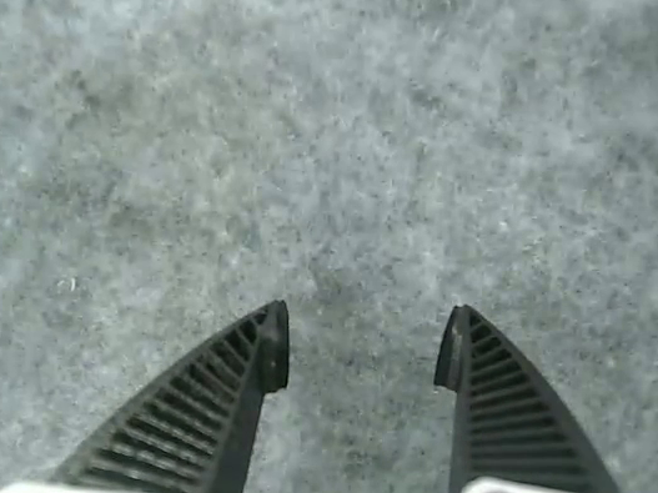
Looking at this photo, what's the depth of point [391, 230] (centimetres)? 13.8
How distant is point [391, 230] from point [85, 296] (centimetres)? 7.6
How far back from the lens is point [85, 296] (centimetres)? 13.8
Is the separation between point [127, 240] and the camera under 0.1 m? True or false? false
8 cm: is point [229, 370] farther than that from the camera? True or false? true
